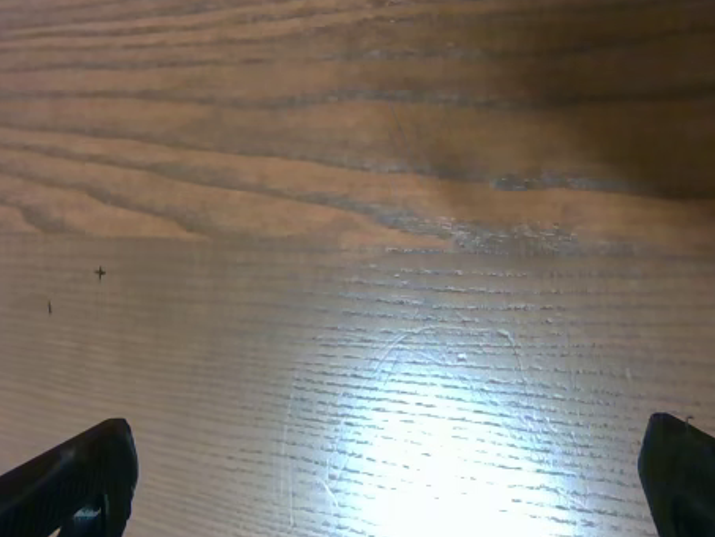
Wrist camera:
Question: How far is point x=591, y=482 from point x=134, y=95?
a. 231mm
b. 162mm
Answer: a

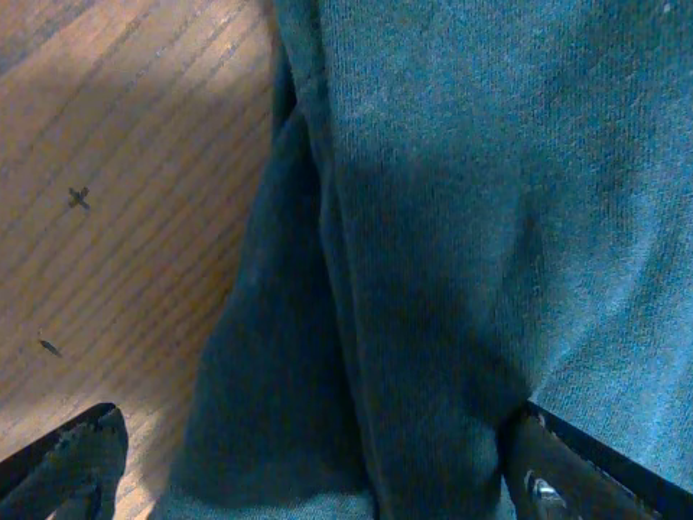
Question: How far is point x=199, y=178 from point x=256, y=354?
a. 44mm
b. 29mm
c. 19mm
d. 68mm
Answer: a

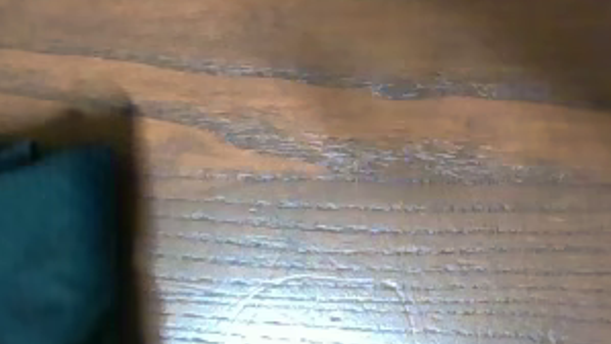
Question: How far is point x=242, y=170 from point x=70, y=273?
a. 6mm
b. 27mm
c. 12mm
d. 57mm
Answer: d

